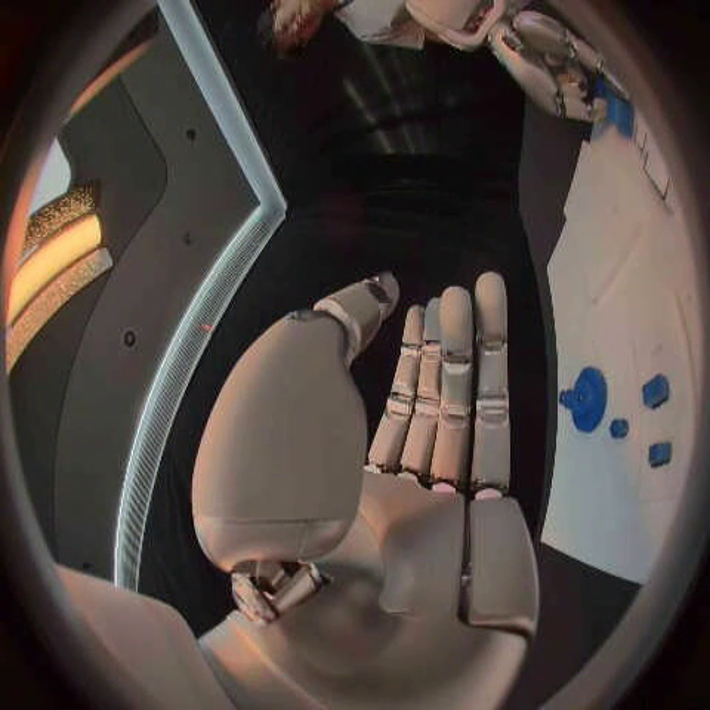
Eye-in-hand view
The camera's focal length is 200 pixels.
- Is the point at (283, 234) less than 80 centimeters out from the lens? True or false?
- false
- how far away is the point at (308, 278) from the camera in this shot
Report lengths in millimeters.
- roughly 1018 millimeters
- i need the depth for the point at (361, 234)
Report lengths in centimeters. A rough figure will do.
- roughly 100 centimeters
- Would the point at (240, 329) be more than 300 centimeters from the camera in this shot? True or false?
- false
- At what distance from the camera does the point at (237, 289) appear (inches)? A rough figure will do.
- roughly 49 inches
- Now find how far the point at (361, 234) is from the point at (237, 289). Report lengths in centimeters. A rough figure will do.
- roughly 91 centimeters
